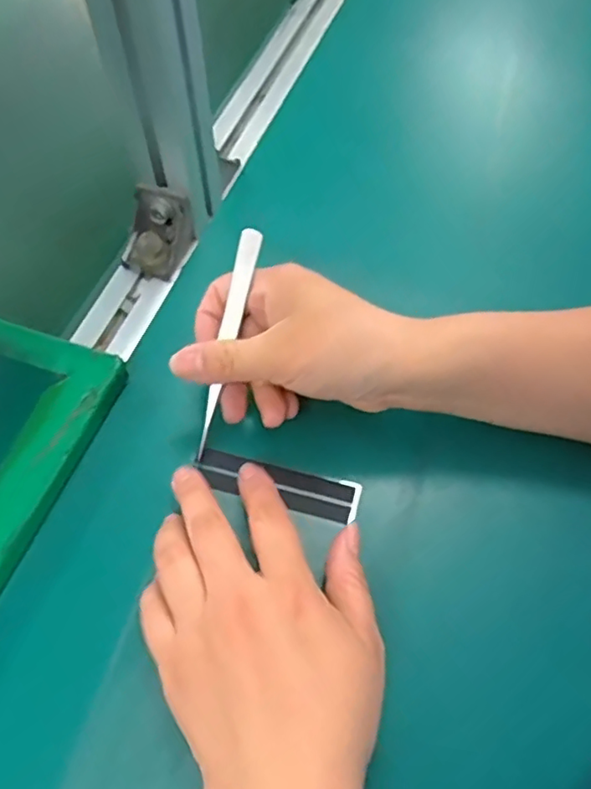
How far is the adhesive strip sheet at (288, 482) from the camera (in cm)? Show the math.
Edges: (196, 466), (358, 507)
True span across the line of sight ~ 9.1 cm
Span in the image = sqrt((358 - 196)**2 + (507 - 466)**2) = 167 px
Focal length ~ 610 px
Depth = focal length * true span / span in the image = 610 * 9.1 / 167 = 33.2 cm
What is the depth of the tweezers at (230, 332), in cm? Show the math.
Edges: (254, 228), (196, 460)
True span across the line of sight ~ 12.7 cm
Span in the image = sqrt((254 - 196)**2 + (460 - 228)**2) = 239 px
Depth = focal length * true span / span in the image = 610 * 12.7 / 239 = 32.4 cm
